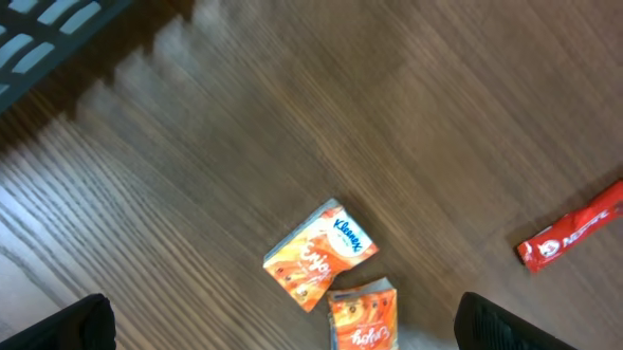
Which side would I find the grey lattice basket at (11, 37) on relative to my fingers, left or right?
Left.
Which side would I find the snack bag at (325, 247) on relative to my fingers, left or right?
Right.
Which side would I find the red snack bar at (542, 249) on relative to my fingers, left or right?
Right.
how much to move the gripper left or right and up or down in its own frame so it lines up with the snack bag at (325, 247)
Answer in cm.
3.0 centimetres to the right / 7.3 centimetres down.
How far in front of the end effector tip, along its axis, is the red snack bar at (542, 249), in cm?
Approx. 16.6 centimetres.
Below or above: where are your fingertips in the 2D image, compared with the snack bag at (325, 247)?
Below.
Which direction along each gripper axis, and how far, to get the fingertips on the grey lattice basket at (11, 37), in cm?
13.2 centimetres to the left / 6.7 centimetres up / 11.0 centimetres forward.
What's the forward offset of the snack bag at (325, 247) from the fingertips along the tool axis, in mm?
Approx. 133 millimetres.
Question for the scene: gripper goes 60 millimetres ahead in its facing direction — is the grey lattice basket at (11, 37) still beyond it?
Yes.
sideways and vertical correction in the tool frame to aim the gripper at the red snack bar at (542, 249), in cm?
21.7 centimetres to the right / 9.8 centimetres down.
